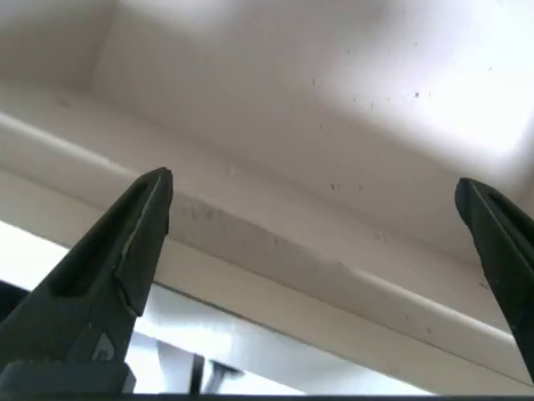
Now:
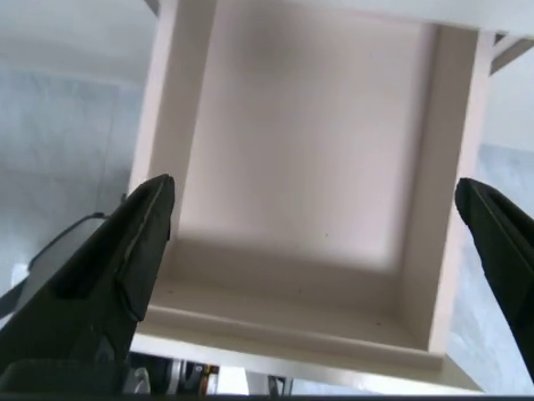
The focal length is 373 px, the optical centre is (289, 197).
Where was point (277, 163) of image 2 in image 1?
[287, 73]
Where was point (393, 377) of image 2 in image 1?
out of view
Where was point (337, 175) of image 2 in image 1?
[390, 129]
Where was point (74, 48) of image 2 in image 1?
out of view
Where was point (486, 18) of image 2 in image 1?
out of view
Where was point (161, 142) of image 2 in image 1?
out of view
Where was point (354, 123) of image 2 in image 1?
[456, 38]
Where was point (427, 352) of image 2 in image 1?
out of view
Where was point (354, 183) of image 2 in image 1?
[415, 153]
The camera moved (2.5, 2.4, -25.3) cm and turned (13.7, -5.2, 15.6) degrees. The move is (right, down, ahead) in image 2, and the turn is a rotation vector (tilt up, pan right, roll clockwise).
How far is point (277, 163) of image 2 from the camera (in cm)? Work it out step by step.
Match in image 1: (287, 73)
Lens distortion: small
Without the rotation = (287, 73) rotated by (-13.7, 5.2, -15.6) degrees = (300, 166)
Shift in x = 300 − 277 = 23 px
Pixels from centre = 300 − 289 = 11 px
Depth = (focal length × move right − pixels from centre × move ahead) / shift = (373 × 2.5 − 11 × (-25.3)) / 23 = (932.5 − (-278.3)) / 23 = 1210.8 / 23 = 52.6 cm
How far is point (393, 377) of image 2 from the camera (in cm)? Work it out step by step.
Match in image 1: out of view, so can't triangulate
Depth ≈ 35.2 cm
